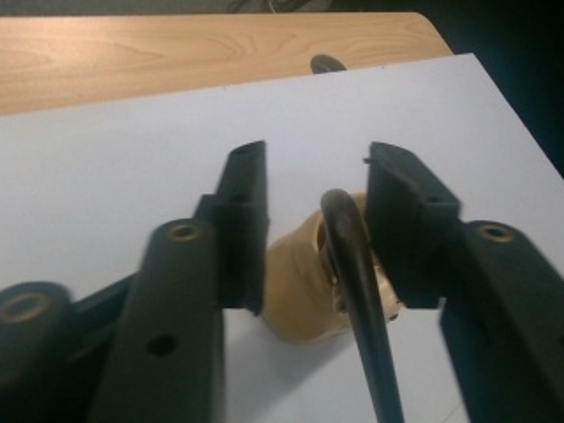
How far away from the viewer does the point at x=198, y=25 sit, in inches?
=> 14.1 inches.
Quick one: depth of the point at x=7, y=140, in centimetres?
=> 22.7 centimetres.
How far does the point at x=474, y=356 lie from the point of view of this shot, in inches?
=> 2.6 inches.
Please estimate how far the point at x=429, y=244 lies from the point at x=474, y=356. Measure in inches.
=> 1.0 inches.
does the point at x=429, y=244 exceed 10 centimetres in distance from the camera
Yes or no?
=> No.
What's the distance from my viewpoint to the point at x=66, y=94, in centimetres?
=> 27.5 centimetres.
